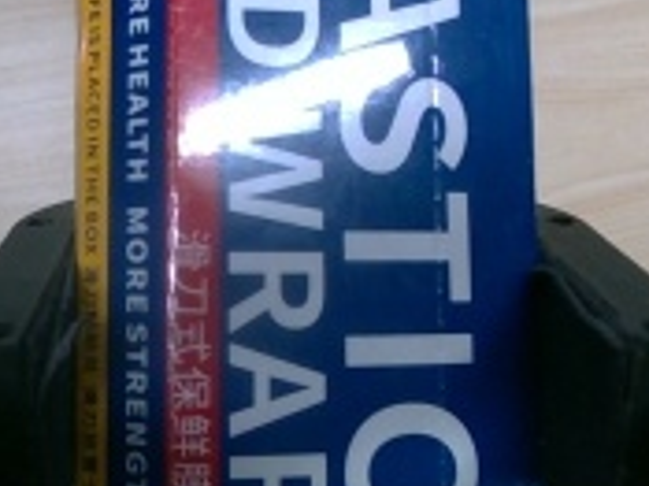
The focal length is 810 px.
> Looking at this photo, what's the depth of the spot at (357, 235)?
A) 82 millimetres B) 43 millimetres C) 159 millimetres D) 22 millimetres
A
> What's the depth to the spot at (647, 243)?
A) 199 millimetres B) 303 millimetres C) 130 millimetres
B
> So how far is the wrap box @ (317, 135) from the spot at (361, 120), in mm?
5 millimetres
